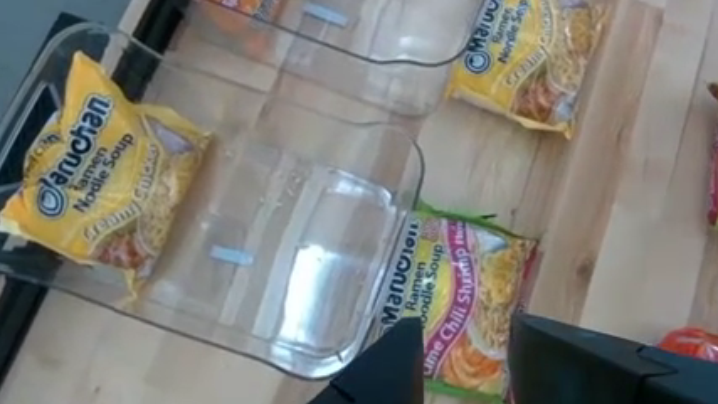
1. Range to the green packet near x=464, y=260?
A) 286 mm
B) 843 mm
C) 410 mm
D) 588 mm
C) 410 mm
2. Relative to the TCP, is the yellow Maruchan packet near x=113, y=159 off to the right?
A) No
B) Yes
A) No
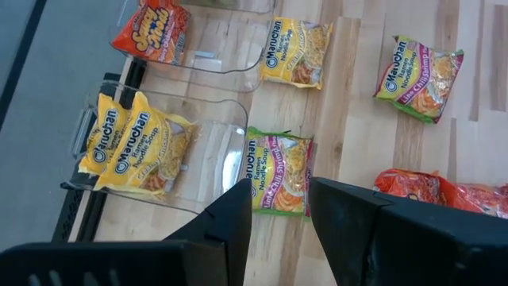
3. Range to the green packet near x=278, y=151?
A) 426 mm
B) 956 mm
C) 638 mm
A) 426 mm
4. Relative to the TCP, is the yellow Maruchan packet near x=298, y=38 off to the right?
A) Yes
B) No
A) Yes
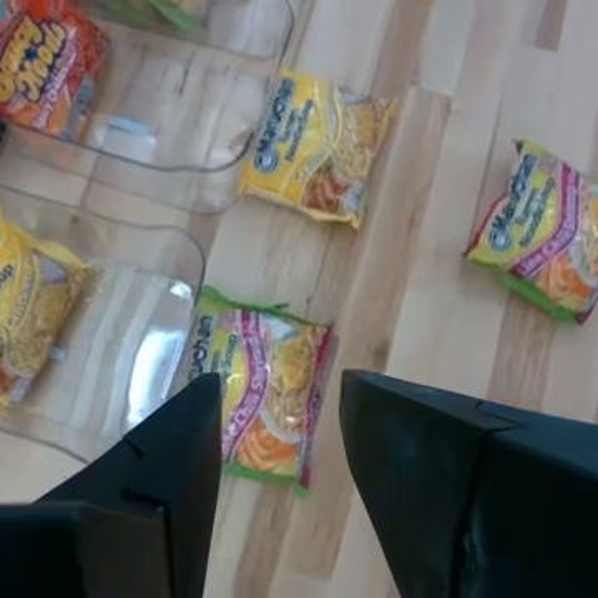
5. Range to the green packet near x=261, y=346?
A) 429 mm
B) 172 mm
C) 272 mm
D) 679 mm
A) 429 mm
